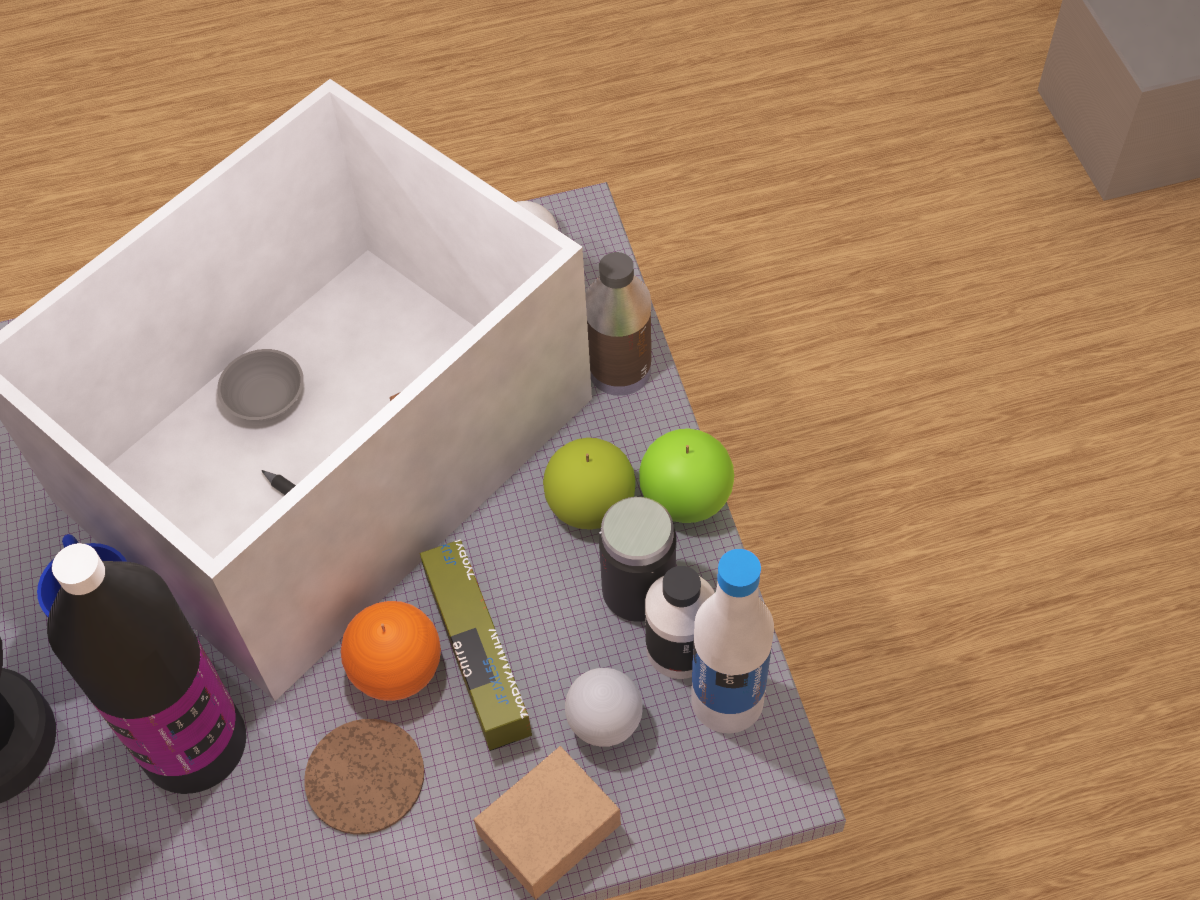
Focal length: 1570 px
Checking the box located at [548, 822] against pixel [240, 93], the farther from the camera turns out to be pixel [240, 93].
Along the camera's viewing axis, pixel [574, 691] is 1.26m out.
The z-distance from the camera to the bottle located at [619, 327] is 1.38m.
In this image, the depth of the coaster located at [364, 776] is roughly 1.27m.
Pixel [240, 93] lies at a distance from the coaster located at [364, 776] of about 1.65m.
